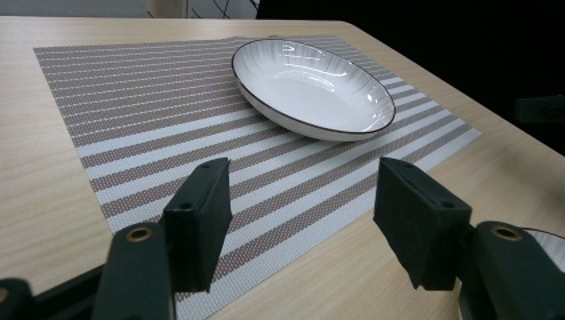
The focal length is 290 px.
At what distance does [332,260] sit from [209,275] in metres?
0.137

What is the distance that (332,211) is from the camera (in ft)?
0.753

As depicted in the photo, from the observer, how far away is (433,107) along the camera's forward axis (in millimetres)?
425

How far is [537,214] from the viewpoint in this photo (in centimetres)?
30.3

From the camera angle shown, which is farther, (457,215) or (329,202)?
(329,202)

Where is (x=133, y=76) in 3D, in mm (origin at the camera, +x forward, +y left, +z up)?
(287, 149, 84)

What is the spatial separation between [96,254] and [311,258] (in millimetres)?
129

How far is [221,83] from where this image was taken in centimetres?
32.1

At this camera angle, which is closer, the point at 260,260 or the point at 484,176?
the point at 260,260

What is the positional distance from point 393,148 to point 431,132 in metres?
0.086

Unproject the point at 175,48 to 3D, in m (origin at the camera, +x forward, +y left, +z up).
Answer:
(0.350, 0.130, 0.136)

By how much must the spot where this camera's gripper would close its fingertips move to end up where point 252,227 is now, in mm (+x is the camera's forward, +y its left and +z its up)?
(86, 30, -39)

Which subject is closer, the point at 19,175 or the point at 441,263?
the point at 441,263

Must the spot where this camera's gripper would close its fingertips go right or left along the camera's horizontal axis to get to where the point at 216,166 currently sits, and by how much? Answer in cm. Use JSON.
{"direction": "left", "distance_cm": 3.1}

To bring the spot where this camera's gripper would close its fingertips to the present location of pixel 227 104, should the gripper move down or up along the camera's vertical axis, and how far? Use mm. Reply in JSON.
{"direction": "up", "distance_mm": 64}

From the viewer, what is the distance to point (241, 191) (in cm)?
22.0

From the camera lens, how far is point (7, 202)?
0.555ft

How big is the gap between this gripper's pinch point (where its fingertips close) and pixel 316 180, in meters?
0.137

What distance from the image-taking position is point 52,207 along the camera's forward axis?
0.174 meters

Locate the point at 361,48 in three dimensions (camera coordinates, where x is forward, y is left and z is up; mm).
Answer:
(529, -145, 205)

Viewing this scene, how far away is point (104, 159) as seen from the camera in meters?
0.208

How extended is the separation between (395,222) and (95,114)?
247 mm

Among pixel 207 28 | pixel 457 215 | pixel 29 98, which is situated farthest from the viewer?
pixel 207 28

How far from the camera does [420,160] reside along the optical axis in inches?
12.37

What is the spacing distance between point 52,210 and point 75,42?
21.9 centimetres

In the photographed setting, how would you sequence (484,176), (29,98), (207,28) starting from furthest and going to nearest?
(207,28), (484,176), (29,98)

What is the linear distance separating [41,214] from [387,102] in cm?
31.8
